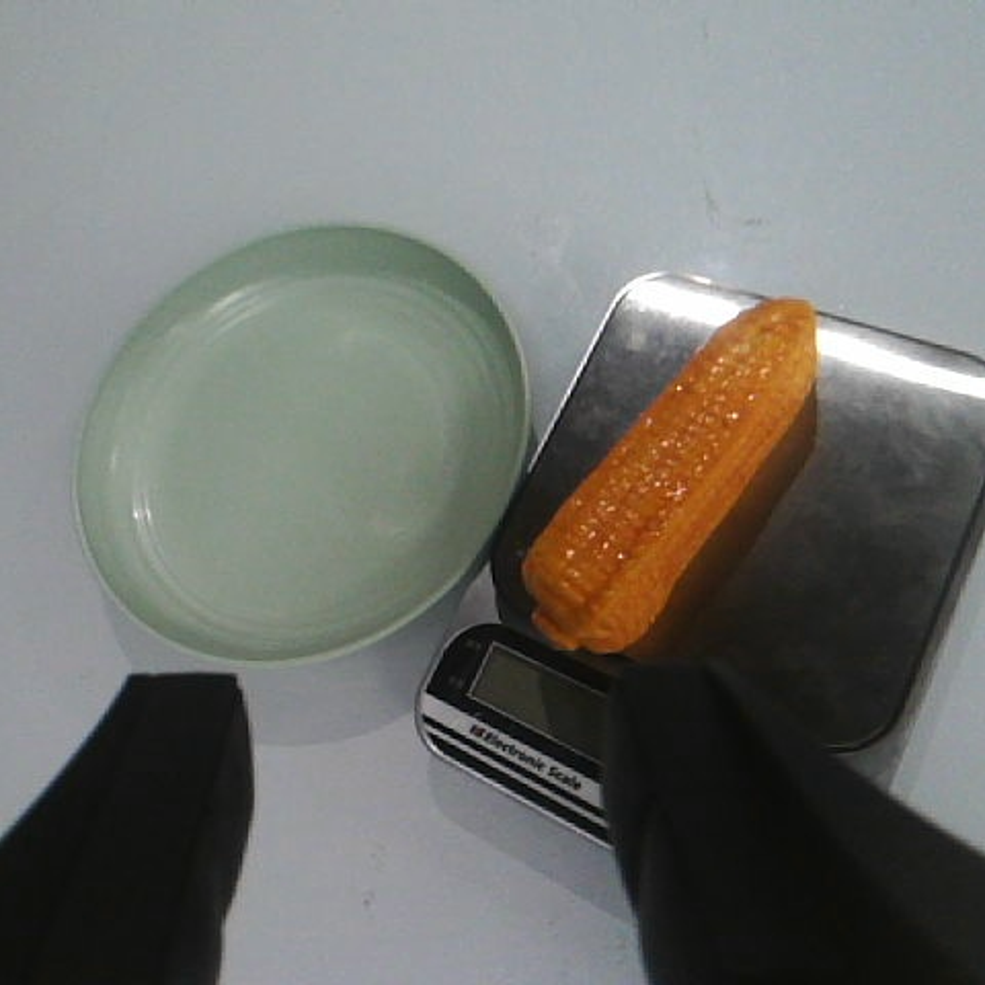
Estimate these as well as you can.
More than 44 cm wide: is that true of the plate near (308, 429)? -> No.
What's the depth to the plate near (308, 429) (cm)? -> Somewhere near 42.7 cm.
